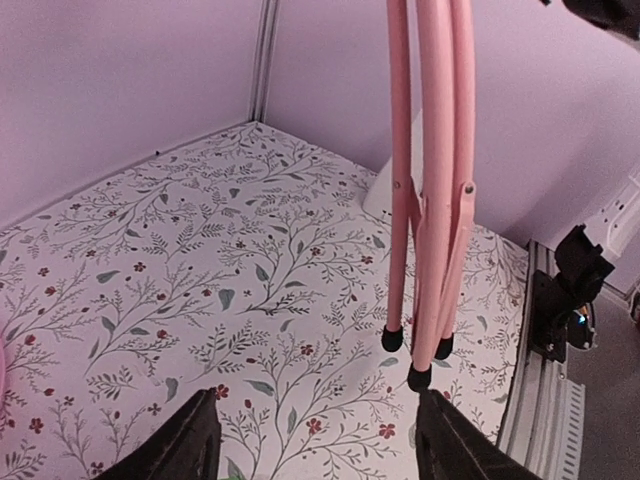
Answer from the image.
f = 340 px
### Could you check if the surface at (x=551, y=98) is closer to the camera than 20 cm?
no

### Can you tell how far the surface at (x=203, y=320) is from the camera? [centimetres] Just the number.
36.3

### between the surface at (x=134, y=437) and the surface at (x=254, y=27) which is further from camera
surface at (x=254, y=27)

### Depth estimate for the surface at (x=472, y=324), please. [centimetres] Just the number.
42.6

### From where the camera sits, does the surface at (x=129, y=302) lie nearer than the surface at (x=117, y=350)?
no

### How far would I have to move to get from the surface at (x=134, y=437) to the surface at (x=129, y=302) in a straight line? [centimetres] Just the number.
16.4

